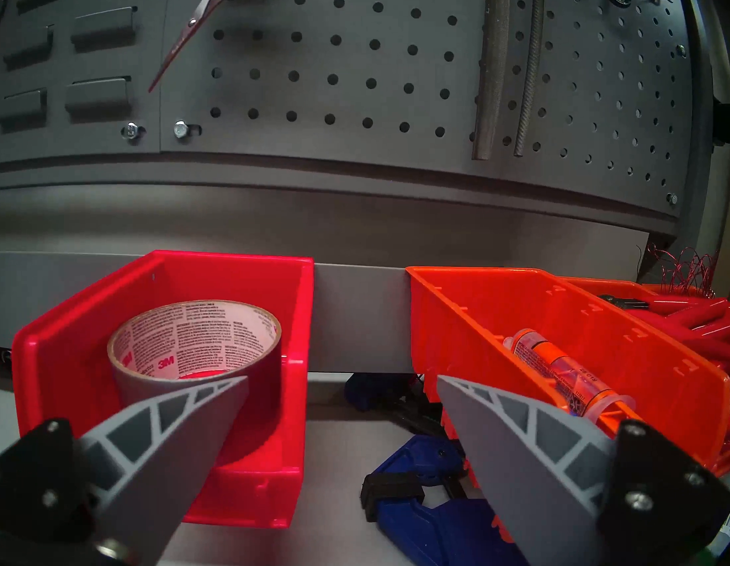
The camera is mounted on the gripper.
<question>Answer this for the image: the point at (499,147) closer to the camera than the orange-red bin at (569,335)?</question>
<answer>No.</answer>
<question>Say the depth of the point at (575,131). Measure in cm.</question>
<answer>Somewhere near 23.3 cm.</answer>
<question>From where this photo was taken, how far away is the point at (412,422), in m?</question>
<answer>0.283 m or so.</answer>
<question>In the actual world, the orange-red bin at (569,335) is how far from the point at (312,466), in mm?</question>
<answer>Estimated: 204 mm.</answer>
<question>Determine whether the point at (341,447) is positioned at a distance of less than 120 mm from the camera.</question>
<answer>No.</answer>
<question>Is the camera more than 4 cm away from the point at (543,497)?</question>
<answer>Yes.</answer>
